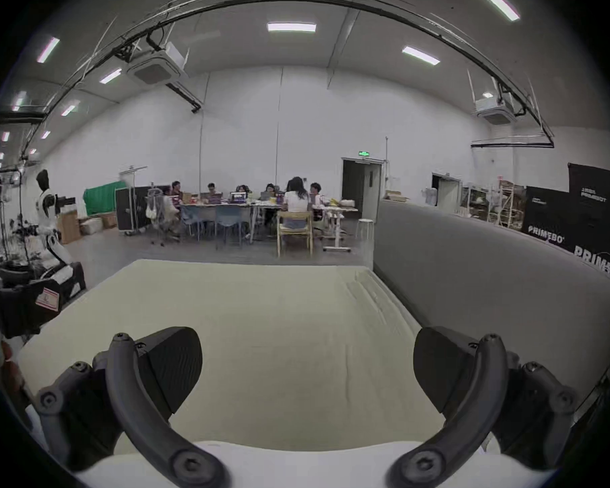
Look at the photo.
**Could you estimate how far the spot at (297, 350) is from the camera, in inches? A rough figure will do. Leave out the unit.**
24

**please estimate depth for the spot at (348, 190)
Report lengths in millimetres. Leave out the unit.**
6704

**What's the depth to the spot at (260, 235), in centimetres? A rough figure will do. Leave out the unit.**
429

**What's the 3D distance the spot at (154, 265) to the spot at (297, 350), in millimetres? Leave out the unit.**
1341

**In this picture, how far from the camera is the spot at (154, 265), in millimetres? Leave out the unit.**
1220

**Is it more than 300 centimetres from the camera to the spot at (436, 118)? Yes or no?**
yes

